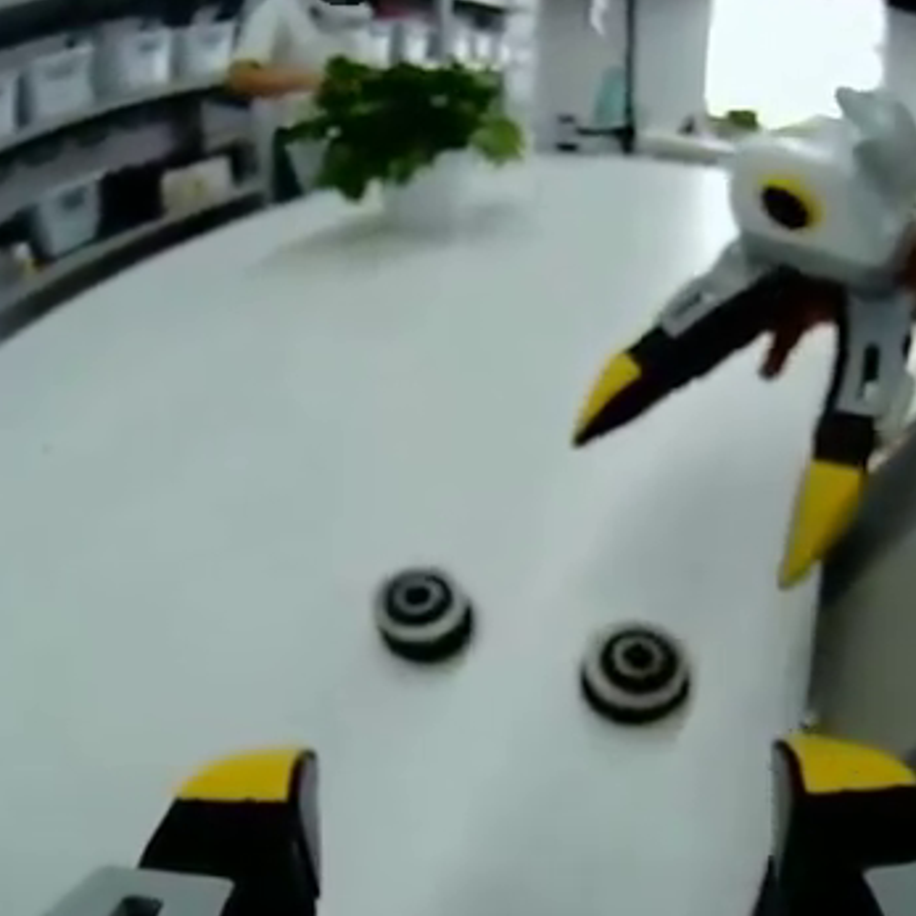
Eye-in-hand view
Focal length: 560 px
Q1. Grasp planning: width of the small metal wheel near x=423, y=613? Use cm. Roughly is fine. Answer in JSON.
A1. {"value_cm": 4}

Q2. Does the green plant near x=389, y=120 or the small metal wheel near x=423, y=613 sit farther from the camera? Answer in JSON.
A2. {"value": "green plant"}

